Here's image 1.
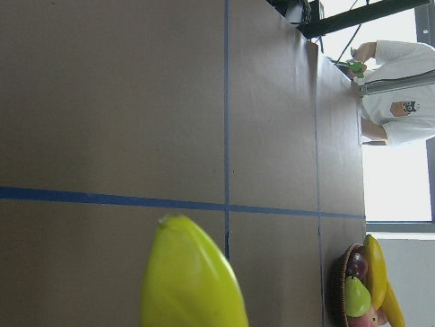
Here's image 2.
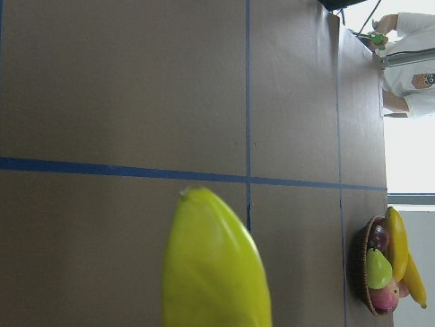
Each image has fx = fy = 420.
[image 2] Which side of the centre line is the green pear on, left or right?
right
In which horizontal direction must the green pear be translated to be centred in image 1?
left
